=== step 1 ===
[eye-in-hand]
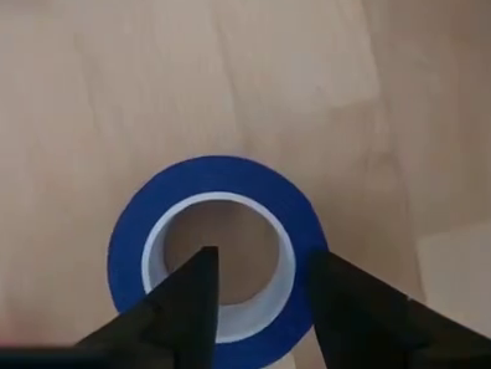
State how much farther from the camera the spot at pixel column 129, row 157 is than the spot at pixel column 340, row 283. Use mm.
Roughly 46mm.
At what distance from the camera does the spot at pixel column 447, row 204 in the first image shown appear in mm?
Roughly 131mm.
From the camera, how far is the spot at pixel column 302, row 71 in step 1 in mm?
Roughly 129mm.
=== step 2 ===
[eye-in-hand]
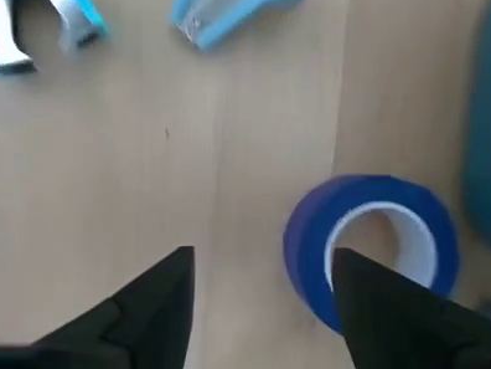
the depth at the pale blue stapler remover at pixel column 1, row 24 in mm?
Roughly 131mm.
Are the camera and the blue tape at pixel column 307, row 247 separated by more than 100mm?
Yep.
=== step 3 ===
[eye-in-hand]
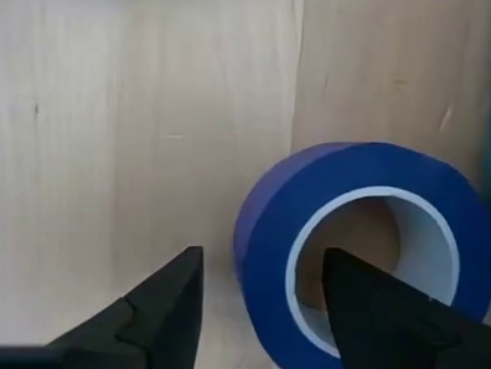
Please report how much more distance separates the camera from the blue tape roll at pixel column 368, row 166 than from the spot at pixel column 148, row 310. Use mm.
Roughly 24mm.
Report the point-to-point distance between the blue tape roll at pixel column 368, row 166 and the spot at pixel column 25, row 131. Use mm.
Roughly 87mm.
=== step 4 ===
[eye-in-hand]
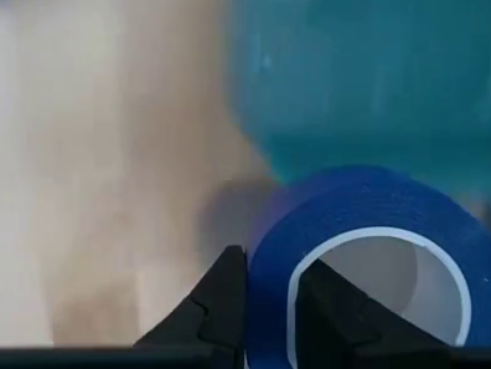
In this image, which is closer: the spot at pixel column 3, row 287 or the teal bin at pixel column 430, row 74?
The spot at pixel column 3, row 287.
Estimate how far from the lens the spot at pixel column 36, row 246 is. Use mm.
Roughly 207mm.
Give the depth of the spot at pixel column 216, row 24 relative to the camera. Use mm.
Roughly 210mm.
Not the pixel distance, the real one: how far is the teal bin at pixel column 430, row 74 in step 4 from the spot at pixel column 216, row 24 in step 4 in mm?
Roughly 133mm.
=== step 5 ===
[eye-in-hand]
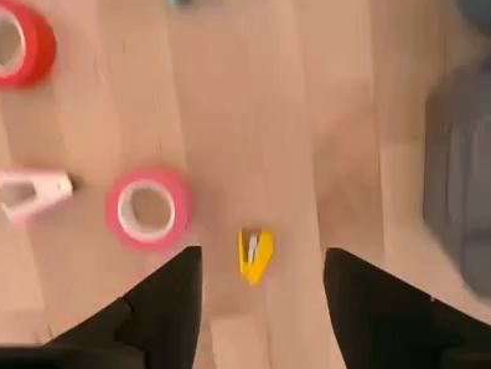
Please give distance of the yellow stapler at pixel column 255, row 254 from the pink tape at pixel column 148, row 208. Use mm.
Roughly 92mm.
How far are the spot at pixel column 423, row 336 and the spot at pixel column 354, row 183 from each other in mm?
Roughly 244mm.
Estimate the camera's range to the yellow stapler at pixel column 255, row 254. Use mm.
Roughly 307mm.
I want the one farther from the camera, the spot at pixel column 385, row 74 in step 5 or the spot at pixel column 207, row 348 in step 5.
The spot at pixel column 207, row 348 in step 5.
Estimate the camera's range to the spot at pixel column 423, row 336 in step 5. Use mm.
Roughly 63mm.
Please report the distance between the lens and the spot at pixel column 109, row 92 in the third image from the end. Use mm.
Roughly 105mm.
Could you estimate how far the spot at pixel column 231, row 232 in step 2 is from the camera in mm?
Roughly 161mm.
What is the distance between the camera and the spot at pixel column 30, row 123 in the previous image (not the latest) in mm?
Roughly 195mm.
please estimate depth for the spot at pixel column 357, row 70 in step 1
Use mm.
Roughly 129mm.
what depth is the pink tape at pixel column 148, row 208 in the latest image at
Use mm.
Roughly 315mm.
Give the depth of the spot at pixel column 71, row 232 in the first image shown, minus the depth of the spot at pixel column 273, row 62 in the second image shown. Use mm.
-31mm.
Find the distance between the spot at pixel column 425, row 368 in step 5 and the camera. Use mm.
Roughly 62mm.
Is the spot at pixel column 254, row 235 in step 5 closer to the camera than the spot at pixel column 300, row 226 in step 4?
Nope.
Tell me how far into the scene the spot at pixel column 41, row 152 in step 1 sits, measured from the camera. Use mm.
Roughly 129mm.
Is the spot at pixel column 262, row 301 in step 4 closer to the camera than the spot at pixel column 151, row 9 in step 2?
Yep.
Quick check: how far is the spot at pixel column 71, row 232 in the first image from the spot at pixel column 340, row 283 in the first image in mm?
Roughly 90mm.
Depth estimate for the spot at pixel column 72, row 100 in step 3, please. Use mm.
Roughly 104mm.
